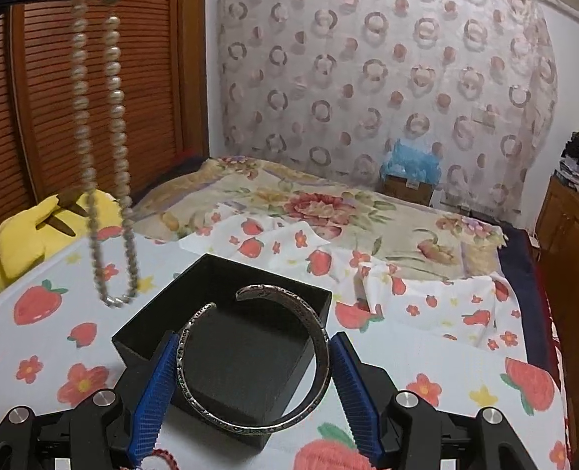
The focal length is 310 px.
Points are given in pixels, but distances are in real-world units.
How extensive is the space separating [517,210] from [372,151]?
1078 mm

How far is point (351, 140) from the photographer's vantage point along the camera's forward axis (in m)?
1.97

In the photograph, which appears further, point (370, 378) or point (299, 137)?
point (299, 137)

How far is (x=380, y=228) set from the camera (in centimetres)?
107.8

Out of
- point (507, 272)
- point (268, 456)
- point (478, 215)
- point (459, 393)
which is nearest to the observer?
point (268, 456)

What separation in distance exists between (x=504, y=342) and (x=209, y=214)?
96.4cm

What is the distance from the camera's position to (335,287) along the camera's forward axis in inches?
29.09

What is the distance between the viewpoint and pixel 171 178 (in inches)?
46.25

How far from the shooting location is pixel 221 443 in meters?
0.18

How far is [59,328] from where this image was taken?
25.2 centimetres

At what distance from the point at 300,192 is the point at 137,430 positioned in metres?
1.26

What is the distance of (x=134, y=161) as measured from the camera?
1.06 m

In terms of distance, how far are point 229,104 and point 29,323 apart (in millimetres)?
2208

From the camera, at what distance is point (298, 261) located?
2.705 feet

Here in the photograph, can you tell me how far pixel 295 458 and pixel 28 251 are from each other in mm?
644

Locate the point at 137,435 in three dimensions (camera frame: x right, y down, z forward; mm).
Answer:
(-37, 50, 57)

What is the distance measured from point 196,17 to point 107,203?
1.82 m

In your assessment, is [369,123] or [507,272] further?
[369,123]

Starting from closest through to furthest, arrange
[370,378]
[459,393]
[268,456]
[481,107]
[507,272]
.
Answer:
1. [370,378]
2. [268,456]
3. [459,393]
4. [507,272]
5. [481,107]

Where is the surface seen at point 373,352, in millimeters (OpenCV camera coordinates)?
(80, 106, 264)

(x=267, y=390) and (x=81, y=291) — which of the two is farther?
(x=81, y=291)

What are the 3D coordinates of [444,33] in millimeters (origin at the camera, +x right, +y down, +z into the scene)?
(977, -1237, 1397)

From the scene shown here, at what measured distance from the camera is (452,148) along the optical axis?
171.9 centimetres
